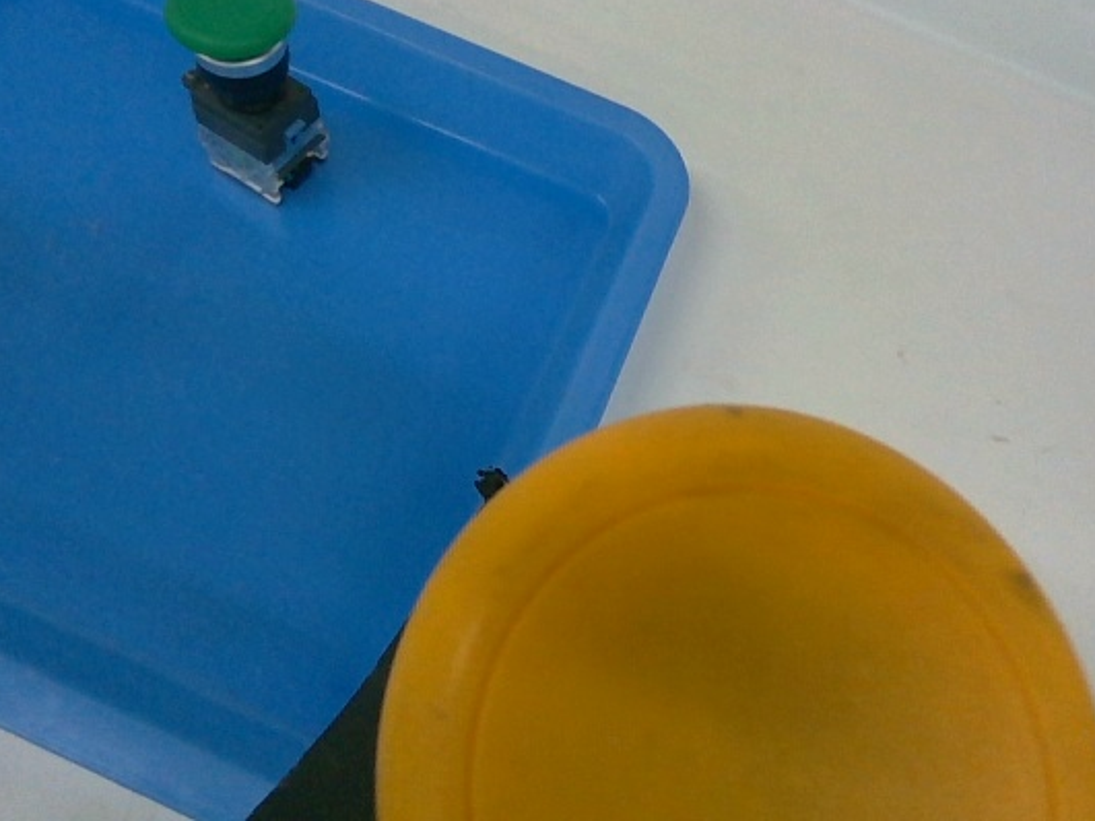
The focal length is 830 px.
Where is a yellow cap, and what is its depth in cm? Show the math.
Pixel: (722, 613)
Opposite edges: (415, 613), (1052, 613)
Apparent size = 1052 − 415 = 637 px
Real size ≈ 5.5 cm
Distance from the camera = focal length × real size / apparent size = 830 × 5.5 / 637 = 7.2 cm
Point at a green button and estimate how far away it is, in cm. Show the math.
Pixel: (227, 11)
Opposite edges: (166, 12), (295, 12)
Apparent size = 295 − 166 = 129 px
Real size ≈ 3.7 cm
Distance from the camera = focal length × real size / apparent size = 830 × 3.7 / 129 = 23.8 cm
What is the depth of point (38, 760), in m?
0.215
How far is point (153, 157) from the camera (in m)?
0.302
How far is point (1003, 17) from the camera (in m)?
0.408
